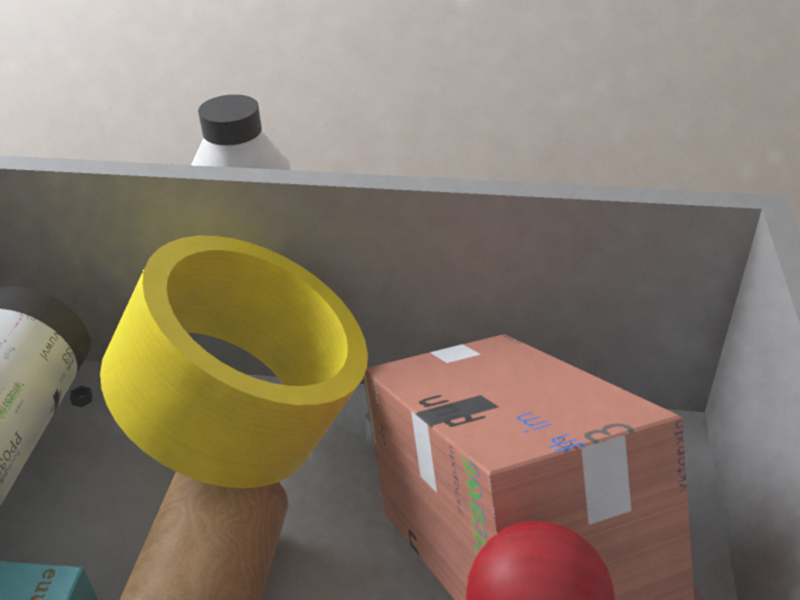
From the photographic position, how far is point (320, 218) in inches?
14.80

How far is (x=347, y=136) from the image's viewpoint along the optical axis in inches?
32.37

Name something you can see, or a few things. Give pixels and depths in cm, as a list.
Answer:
- box (529, 461): 24.9 cm
- nut (79, 393): 43.5 cm

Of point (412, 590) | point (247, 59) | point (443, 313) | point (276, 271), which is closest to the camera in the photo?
point (412, 590)

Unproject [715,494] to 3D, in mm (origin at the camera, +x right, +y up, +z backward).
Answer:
(139, -86, -378)

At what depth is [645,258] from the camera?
36.5 centimetres

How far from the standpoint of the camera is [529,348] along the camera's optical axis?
13.76 inches

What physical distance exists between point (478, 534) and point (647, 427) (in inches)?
2.40

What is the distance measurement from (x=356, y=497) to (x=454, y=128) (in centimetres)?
48.5

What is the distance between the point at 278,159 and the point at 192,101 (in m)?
0.430

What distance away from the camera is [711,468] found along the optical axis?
1.276 feet

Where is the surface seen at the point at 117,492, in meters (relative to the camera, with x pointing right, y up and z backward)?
(-0.128, -0.087, -0.388)

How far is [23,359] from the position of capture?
1.141ft

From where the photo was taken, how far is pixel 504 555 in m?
0.224

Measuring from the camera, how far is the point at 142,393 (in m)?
0.310

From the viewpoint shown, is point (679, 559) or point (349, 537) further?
point (349, 537)

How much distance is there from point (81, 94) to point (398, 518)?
66.2 cm

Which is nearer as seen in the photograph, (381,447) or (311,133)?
(381,447)
